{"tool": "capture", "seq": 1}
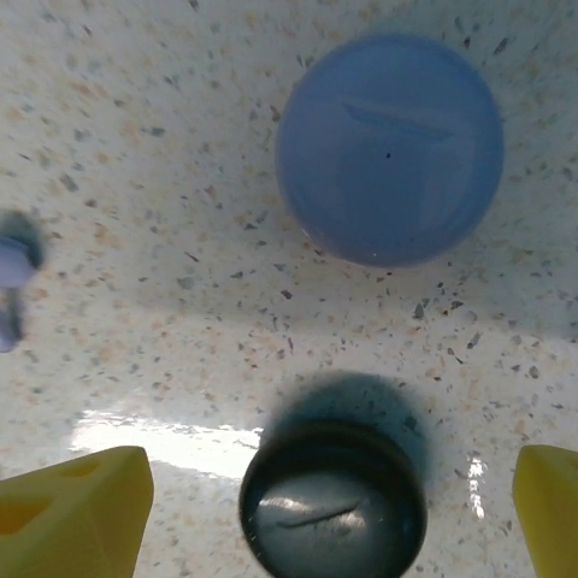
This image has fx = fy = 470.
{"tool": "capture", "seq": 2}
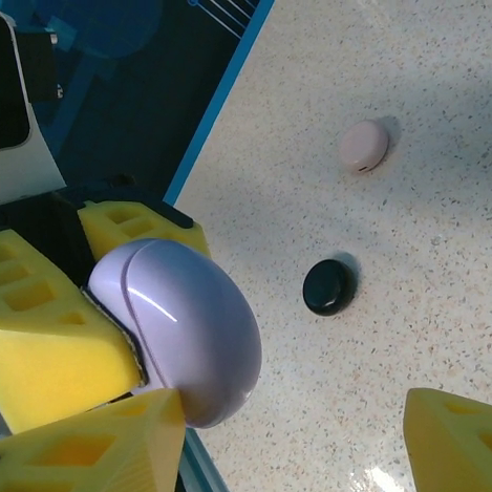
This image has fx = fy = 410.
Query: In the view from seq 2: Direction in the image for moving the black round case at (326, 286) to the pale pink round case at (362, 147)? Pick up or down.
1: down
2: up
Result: 2: up
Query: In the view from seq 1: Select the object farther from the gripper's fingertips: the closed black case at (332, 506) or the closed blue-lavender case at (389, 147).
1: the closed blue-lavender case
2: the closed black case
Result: 1: the closed blue-lavender case
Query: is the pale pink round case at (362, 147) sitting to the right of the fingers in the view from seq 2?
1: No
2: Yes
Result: 2: Yes
